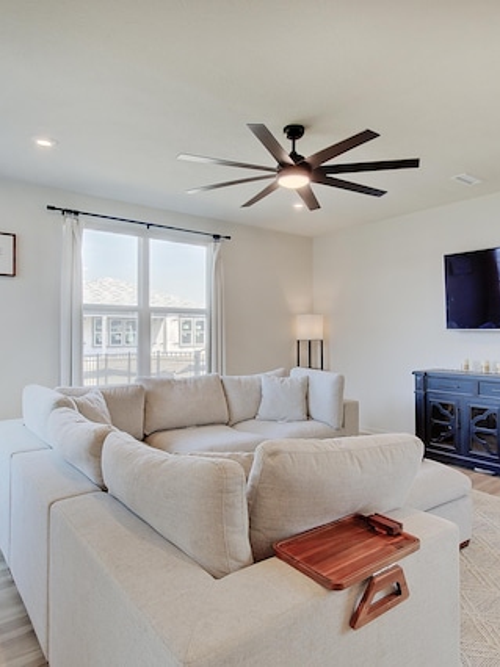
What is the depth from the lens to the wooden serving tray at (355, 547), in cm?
119.2
